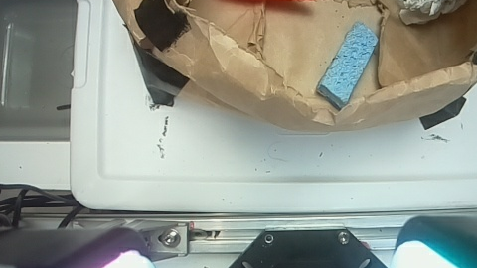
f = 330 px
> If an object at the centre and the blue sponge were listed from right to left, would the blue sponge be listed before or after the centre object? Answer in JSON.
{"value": "before"}
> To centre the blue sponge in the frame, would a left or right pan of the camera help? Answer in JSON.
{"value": "right"}
